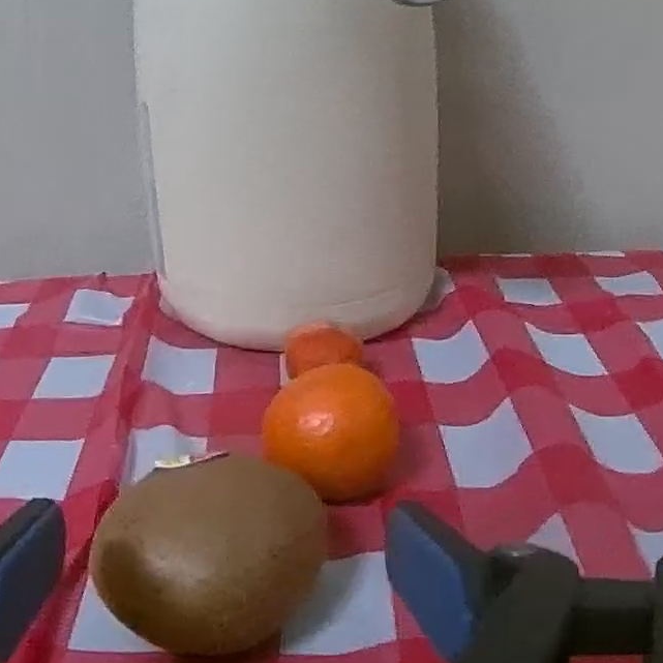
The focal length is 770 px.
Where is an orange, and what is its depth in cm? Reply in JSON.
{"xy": [329, 427], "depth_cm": 22.1}
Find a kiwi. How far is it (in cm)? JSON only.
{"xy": [210, 549], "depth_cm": 17.3}
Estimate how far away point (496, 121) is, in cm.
40.6
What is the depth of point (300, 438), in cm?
22.2
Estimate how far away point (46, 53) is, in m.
0.41
